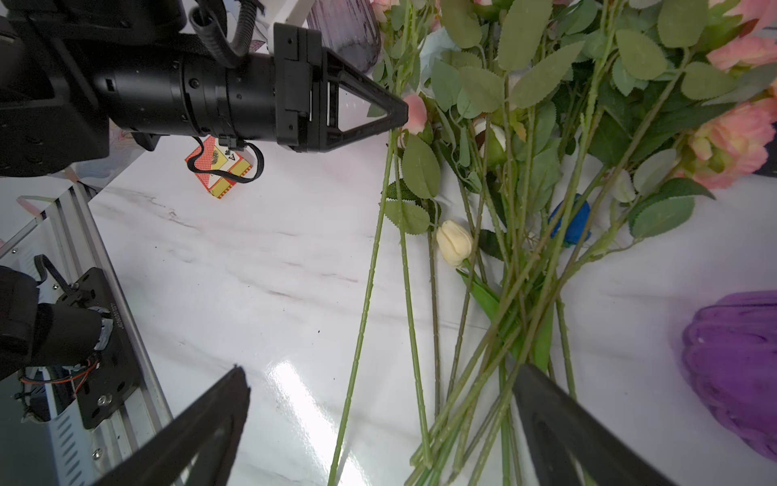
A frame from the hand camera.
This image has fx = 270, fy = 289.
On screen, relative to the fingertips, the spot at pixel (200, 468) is lower.
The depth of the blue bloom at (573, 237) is 24.7 cm.
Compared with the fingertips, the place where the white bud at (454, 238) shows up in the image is higher.
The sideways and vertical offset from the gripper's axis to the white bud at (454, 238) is 7.0 cm right and 3.4 cm down.
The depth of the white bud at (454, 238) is 26.2 cm.
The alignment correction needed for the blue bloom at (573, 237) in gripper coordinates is 17.5 cm right and 2.5 cm down.
